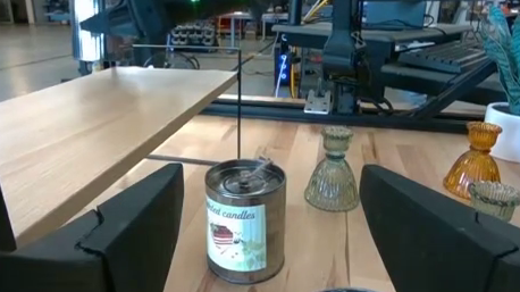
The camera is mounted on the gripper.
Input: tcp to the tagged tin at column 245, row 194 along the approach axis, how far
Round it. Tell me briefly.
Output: Approx. 6 in.
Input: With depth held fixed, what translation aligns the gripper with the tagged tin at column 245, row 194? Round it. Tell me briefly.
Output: Move 0 in to the left and 4 in down.
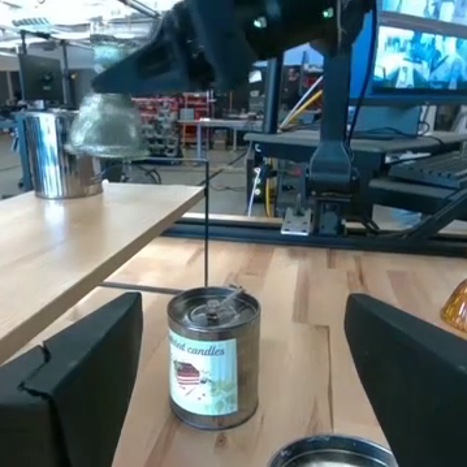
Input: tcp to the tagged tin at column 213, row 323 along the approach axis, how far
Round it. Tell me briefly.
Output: Approx. 7 in.
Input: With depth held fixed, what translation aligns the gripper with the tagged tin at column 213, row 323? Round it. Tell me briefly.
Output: Move 0 in to the left and 4 in down.
